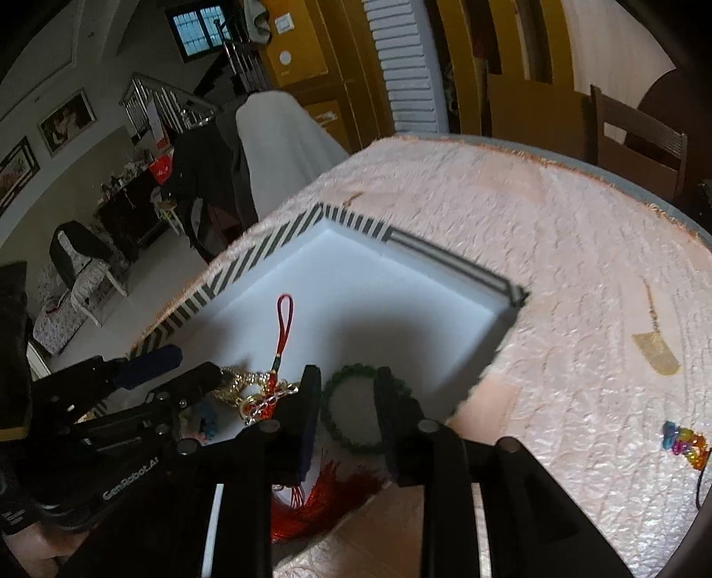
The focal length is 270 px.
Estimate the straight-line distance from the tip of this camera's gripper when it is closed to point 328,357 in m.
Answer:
0.068

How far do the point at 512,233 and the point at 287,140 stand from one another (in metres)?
0.692

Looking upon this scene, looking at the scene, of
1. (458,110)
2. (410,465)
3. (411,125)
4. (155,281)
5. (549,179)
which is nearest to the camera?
(410,465)

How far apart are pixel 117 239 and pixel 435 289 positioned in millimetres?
3537

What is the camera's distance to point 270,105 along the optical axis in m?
0.628

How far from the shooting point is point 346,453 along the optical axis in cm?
14.6

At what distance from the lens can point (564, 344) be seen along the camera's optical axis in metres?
0.151

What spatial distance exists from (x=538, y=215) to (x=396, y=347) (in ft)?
0.776

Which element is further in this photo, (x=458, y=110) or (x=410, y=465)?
(x=458, y=110)

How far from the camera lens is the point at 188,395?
12.7 cm

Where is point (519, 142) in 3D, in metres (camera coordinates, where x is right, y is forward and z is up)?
(0.572, 0.634, 0.527)

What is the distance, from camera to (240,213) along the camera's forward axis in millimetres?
820

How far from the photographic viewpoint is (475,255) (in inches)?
8.97

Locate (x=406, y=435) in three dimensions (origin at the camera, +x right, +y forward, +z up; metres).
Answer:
(0.019, 0.076, -0.041)

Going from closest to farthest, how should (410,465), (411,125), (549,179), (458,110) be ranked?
(410,465) → (549,179) → (458,110) → (411,125)

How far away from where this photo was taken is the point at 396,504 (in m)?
0.122

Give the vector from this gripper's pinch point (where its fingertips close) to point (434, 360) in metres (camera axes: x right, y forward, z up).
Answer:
(0.059, 0.043, -0.001)

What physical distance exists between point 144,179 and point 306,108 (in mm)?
2668

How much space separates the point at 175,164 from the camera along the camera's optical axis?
2.384ft

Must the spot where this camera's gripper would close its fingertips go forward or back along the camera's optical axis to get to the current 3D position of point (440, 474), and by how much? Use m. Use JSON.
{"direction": "back", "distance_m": 0.073}

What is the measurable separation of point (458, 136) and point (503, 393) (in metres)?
0.518

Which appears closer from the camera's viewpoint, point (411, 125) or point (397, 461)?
point (397, 461)

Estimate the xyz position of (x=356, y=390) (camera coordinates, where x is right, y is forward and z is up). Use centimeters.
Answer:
(0.8, 17.3, -5.7)

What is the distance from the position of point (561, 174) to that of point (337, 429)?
46.9cm

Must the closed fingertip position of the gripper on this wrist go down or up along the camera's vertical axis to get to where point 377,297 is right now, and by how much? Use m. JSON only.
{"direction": "up", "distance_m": 0.042}

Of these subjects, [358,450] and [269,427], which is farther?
[358,450]

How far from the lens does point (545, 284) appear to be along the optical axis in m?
0.188
